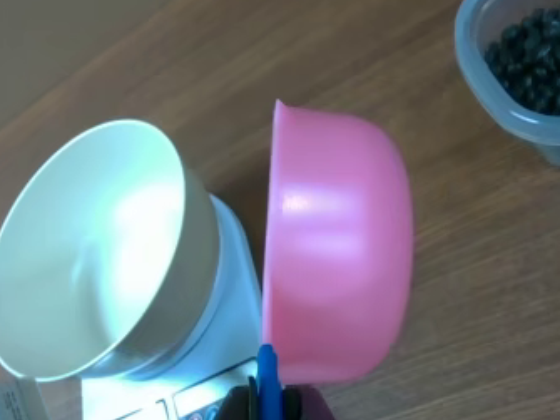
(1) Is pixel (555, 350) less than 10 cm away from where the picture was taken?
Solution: no
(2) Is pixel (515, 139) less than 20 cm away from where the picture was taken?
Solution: no
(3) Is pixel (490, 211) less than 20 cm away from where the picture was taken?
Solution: no
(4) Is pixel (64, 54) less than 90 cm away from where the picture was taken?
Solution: yes
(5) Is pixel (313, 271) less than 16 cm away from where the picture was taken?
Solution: yes
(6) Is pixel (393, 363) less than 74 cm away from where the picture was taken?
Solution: yes
